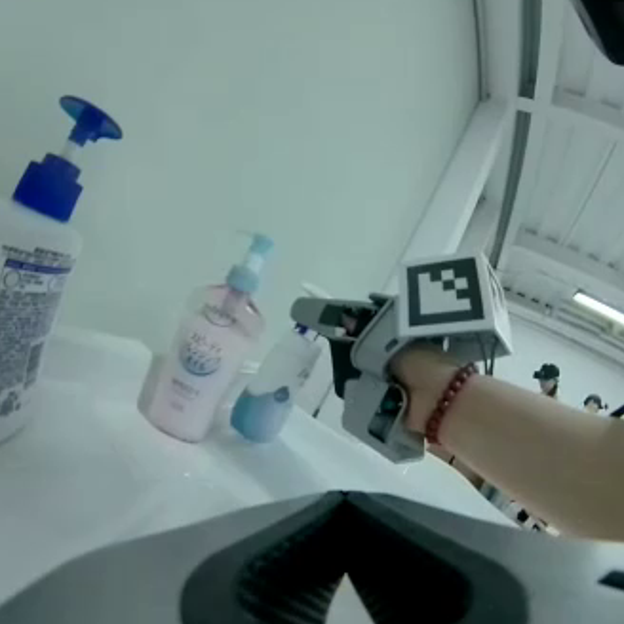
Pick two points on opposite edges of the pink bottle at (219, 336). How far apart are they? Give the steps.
Real size ~ 6.7 cm
Opposite edges: (182, 315), (250, 354)
Apparent size = sqrt((250 - 182)**2 + (354 - 315)**2) = 78 px
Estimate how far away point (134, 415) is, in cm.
21.3
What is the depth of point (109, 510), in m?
0.125
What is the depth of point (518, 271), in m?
3.256
